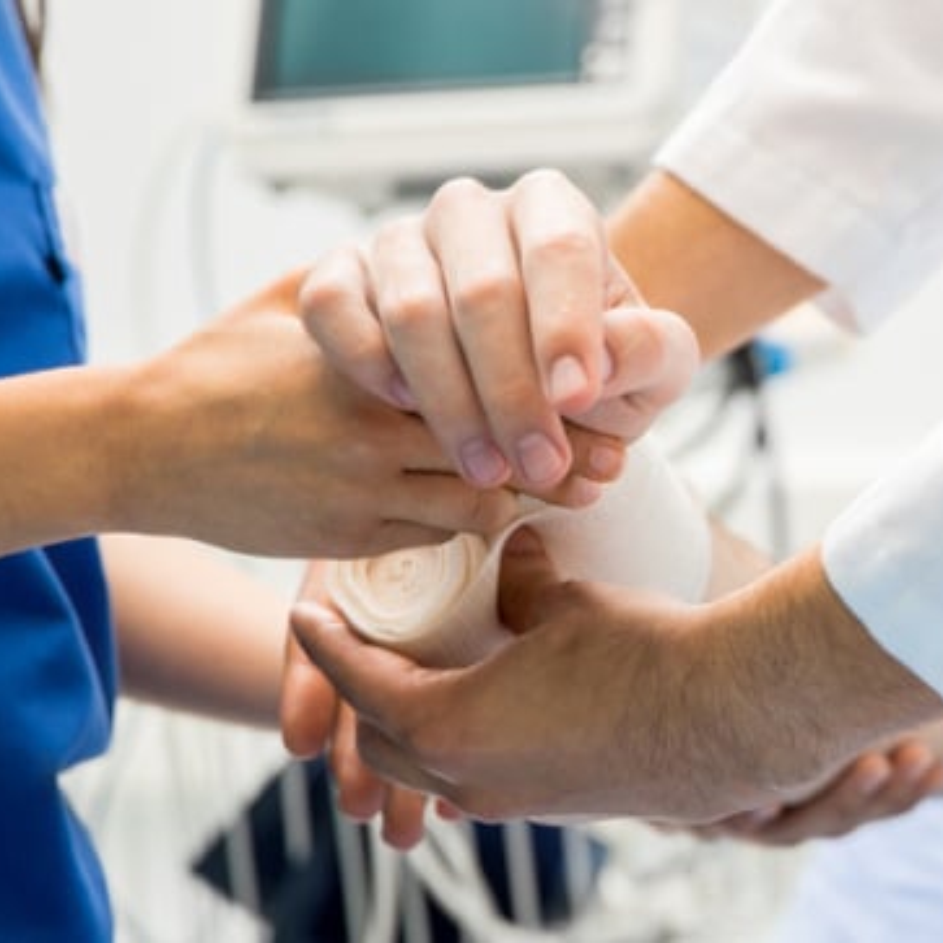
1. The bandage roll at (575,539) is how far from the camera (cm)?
95.3
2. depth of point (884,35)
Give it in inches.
41.6
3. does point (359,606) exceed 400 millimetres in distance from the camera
Yep
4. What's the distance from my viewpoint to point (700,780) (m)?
0.894
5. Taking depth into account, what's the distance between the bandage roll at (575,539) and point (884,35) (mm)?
213
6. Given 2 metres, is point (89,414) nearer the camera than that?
Yep
